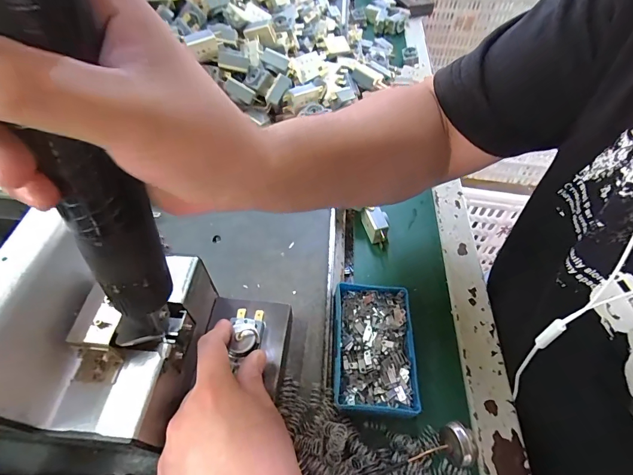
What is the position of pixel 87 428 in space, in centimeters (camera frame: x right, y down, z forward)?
(-13.1, 10.9, 20.7)

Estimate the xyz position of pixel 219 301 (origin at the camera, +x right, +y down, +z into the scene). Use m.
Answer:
(-0.083, 0.055, 0.312)

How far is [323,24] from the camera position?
600 millimetres

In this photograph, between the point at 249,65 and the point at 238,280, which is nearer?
the point at 238,280

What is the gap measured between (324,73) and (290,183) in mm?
374

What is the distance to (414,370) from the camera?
0.317 meters

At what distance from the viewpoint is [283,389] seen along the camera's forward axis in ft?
0.932

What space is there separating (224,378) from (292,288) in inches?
5.65

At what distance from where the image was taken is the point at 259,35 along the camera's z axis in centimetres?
48.5

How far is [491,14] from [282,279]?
4.696 feet

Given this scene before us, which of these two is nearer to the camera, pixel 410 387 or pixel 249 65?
pixel 410 387

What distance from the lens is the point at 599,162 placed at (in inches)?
9.89

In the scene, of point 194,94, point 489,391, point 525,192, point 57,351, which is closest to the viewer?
point 194,94

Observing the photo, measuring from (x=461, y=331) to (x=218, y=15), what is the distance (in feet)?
1.647

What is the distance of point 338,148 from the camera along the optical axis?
21.5 centimetres

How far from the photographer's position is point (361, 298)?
360 mm

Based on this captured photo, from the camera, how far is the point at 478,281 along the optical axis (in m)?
0.387

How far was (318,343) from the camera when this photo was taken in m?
0.320

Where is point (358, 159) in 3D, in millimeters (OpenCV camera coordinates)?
(26, -49, 227)

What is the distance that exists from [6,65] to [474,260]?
0.407 metres

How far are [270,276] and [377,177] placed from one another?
0.512ft

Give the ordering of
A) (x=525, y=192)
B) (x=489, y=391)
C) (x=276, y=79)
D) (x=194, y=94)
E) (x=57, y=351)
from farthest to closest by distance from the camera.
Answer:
1. (x=525, y=192)
2. (x=276, y=79)
3. (x=489, y=391)
4. (x=57, y=351)
5. (x=194, y=94)

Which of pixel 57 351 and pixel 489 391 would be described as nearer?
pixel 57 351
